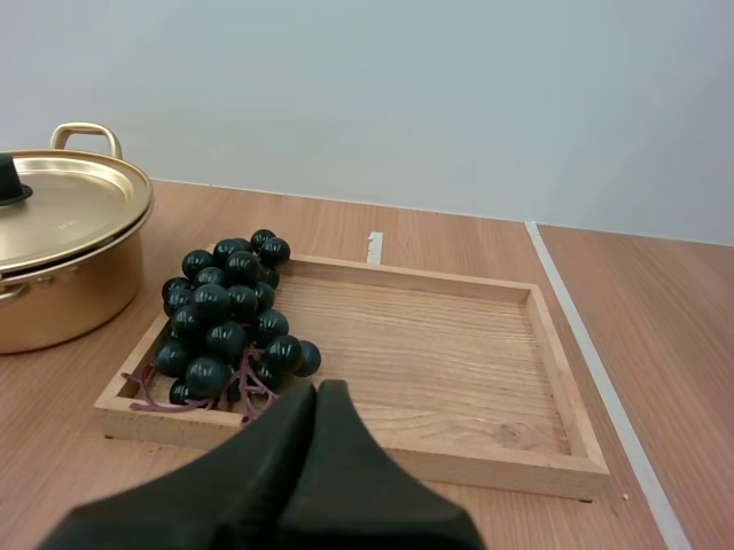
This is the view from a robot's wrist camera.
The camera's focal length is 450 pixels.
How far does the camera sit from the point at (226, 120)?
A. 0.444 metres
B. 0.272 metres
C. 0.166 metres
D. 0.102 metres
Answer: A.
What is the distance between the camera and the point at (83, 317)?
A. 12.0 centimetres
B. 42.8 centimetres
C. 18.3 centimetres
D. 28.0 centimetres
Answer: D.
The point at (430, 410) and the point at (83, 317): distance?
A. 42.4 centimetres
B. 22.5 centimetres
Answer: B.
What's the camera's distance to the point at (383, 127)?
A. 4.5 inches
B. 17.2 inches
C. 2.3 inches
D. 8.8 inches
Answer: B.
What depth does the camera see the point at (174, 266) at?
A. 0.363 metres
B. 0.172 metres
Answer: A.
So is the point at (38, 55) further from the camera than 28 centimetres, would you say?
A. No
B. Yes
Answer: B.
